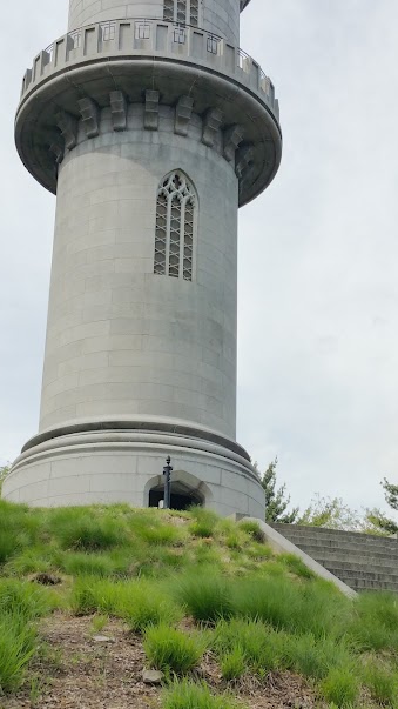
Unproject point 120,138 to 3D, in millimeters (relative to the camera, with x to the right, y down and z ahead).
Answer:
(-1714, -4731, 20965)

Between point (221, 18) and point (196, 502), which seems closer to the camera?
point (196, 502)

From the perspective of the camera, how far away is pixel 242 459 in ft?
63.9

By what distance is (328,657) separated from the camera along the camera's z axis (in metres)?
7.35

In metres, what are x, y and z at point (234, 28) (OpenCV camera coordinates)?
(0.91, -8.09, 23.80)

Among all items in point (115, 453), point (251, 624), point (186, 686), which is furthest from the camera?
point (115, 453)

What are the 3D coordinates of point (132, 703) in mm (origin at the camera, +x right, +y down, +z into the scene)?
(-464, 2406, 6256)

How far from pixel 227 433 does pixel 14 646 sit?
13.8 metres

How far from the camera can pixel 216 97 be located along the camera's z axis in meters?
21.1

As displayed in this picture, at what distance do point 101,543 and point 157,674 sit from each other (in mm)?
4758

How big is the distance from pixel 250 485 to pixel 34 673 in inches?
524

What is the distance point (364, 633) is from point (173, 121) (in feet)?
49.7

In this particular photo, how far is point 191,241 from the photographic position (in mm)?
20429

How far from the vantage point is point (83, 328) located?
19.5 meters

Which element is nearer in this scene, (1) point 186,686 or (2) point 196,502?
(1) point 186,686

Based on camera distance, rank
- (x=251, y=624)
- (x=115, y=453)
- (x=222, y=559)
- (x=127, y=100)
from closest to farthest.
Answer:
(x=251, y=624) < (x=222, y=559) < (x=115, y=453) < (x=127, y=100)

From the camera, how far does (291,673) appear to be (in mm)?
7279

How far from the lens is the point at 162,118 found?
21.1 metres

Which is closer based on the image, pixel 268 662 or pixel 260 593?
pixel 268 662

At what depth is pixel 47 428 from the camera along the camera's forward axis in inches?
758

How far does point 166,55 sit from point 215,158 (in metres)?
2.44

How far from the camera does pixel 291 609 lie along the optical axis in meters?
8.31

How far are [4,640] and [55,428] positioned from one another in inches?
498
